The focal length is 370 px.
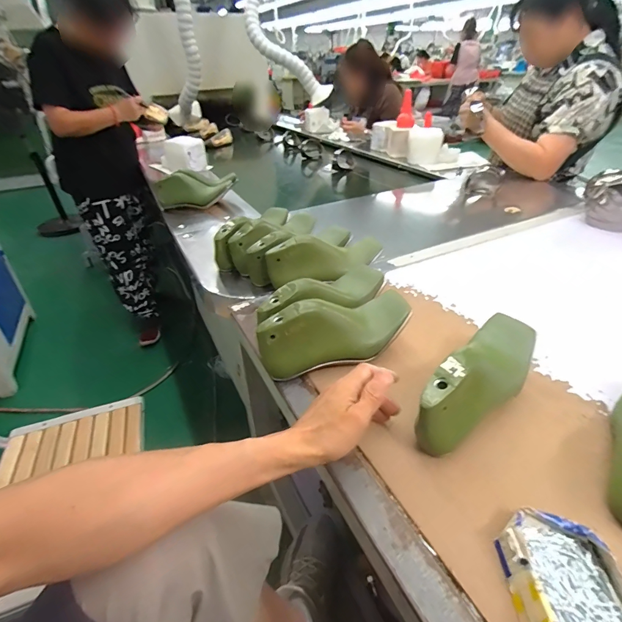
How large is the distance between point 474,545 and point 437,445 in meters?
0.087

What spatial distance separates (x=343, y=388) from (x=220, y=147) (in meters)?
1.989

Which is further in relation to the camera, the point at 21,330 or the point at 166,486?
the point at 21,330

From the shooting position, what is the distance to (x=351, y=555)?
2.072ft

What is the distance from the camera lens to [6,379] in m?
1.387

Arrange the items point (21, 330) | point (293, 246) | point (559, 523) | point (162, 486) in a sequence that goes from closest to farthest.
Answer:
point (162, 486)
point (559, 523)
point (293, 246)
point (21, 330)

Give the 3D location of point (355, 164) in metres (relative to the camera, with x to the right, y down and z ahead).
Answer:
(0.194, -0.643, 1.611)

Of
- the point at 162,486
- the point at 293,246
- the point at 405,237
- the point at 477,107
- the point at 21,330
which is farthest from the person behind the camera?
the point at 21,330

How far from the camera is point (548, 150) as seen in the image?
119.3 cm

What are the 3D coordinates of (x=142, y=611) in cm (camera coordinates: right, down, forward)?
(-12.5, 22.2, 27.1)

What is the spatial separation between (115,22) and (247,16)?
72.0cm

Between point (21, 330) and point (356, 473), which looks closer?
point (356, 473)

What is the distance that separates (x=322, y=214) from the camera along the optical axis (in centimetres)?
116.8

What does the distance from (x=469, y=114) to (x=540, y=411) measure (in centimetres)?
113.7

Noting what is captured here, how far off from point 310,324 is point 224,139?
187.6 cm

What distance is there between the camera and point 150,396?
147.9 centimetres

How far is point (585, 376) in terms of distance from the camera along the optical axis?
49.5 centimetres

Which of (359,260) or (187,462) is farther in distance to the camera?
(359,260)

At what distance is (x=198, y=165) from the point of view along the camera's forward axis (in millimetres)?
1432

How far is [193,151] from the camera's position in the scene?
140.5cm

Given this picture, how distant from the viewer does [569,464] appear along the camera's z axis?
38.4 centimetres

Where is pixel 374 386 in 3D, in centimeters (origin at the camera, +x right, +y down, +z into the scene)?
(6.4, 7.6, 37.0)

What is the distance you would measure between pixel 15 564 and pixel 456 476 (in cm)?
36.5
